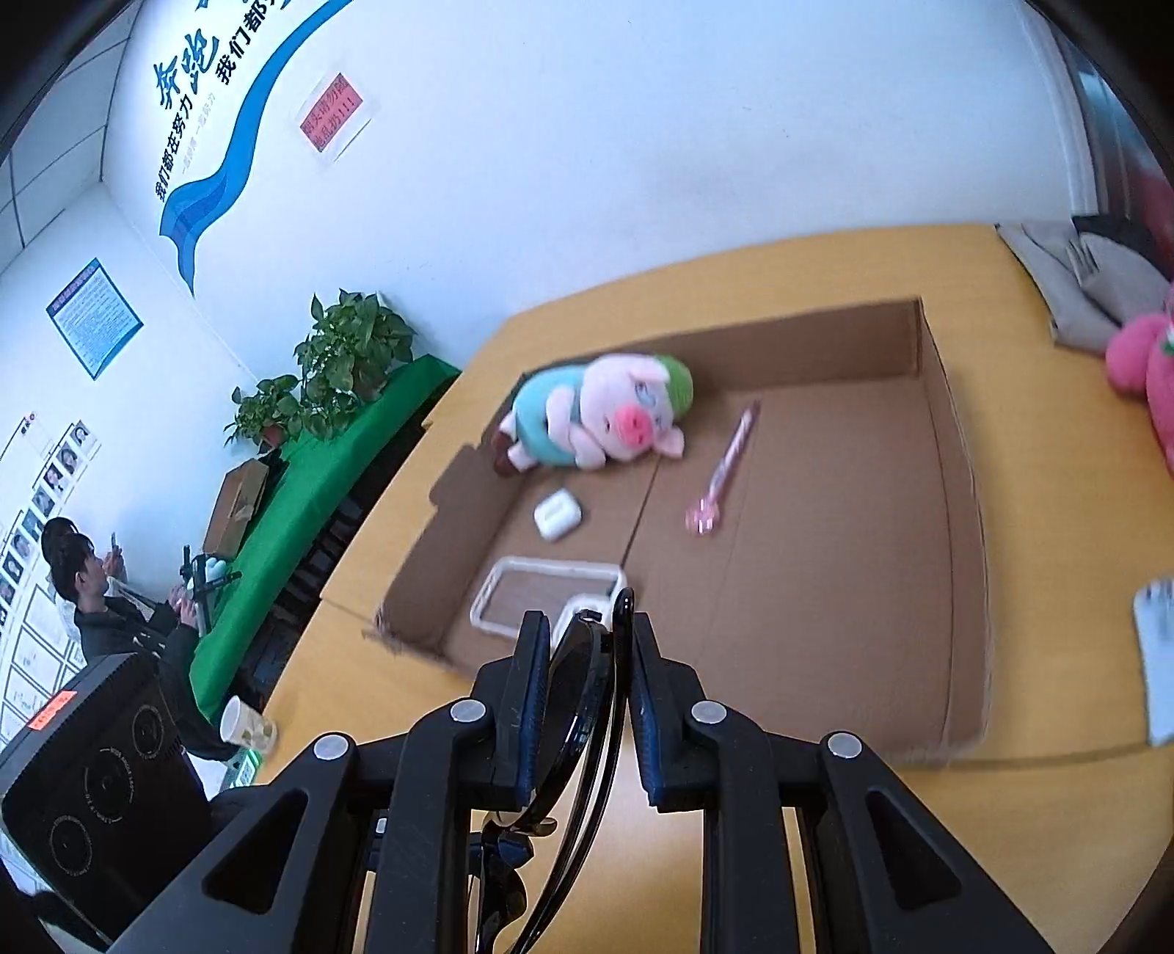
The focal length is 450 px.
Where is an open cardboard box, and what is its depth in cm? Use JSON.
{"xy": [947, 470], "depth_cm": 23.6}
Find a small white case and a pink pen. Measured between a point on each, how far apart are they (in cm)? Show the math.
Small white case: at (556, 514), depth ≈ 41.5 cm
Pink pen: at (723, 470), depth ≈ 36.3 cm
Gap across the image ≈ 14.6 cm
Depth gap = 41.5 - 36.3 = 5.2 cm
Distance = √(gap across the image² + depth gap²) = √(14.6² + 5.2²) = 15.5 cm
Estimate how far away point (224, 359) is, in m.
1.67
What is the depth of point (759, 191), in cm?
58.1
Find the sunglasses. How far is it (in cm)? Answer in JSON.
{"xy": [588, 705], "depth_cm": 9.6}
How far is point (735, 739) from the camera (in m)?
0.07
